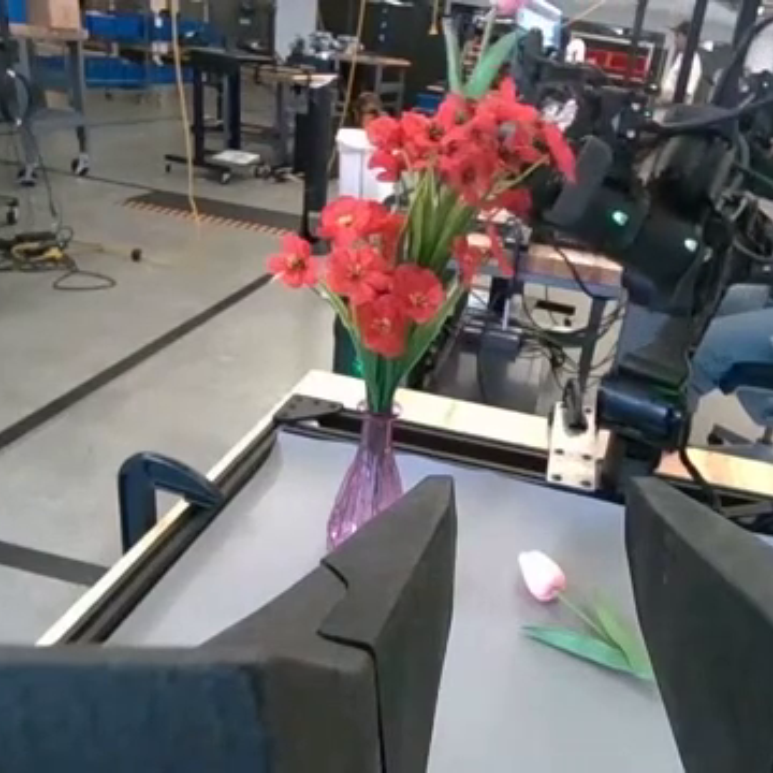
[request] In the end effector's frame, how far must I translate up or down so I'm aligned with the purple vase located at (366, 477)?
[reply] down: 0.189 metres
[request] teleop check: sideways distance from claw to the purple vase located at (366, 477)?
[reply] left: 0.103 metres
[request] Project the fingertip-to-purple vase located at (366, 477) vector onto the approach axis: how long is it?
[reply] 0.384 metres
